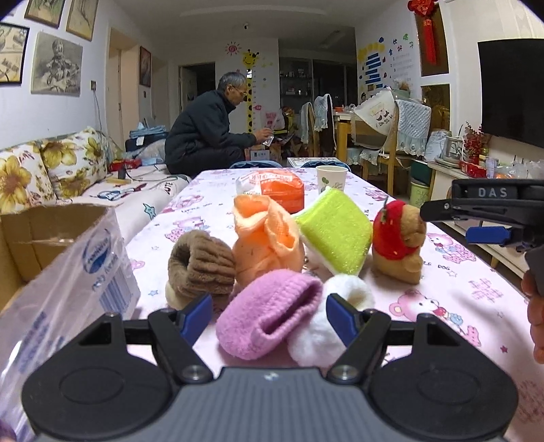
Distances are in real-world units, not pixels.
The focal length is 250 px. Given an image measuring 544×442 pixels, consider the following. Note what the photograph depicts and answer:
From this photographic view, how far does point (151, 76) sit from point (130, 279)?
3.288 metres

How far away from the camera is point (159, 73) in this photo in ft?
8.960

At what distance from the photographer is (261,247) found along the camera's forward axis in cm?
20.9

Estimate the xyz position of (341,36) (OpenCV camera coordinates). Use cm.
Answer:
(102.0, -289.4, 266.6)

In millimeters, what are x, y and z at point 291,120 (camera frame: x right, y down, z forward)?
(319, -1754, 3498)

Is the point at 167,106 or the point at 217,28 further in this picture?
the point at 167,106

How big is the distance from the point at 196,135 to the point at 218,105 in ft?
0.664

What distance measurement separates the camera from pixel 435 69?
1.277 meters

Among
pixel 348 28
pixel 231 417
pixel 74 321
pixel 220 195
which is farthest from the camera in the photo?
pixel 348 28

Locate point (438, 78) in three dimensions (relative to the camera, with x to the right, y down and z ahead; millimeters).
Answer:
(1233, -1178, 1271)

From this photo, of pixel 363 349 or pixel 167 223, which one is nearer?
pixel 363 349

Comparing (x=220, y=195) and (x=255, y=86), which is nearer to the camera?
(x=220, y=195)

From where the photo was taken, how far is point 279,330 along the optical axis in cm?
14.7

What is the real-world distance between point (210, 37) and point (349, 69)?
2.426m

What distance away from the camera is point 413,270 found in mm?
223

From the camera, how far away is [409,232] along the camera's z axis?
0.213 m

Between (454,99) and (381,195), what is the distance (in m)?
1.434

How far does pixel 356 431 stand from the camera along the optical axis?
0.039m

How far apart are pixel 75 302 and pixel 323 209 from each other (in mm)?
220

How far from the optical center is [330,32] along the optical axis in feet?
8.660

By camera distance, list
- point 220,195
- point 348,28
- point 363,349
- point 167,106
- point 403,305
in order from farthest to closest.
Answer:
1. point 167,106
2. point 348,28
3. point 220,195
4. point 403,305
5. point 363,349

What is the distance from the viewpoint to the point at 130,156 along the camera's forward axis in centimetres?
148.6

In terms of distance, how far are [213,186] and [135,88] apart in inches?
93.35
